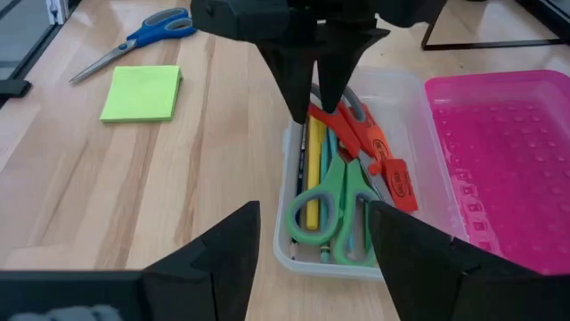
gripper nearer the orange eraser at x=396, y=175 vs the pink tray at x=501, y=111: The orange eraser.
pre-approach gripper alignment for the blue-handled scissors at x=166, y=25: 183mm left, 94mm up.
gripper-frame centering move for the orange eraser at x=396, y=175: 86mm right, 45mm down.
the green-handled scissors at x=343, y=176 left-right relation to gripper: Right.
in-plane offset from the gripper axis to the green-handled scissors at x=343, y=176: 38mm right, 44mm down.
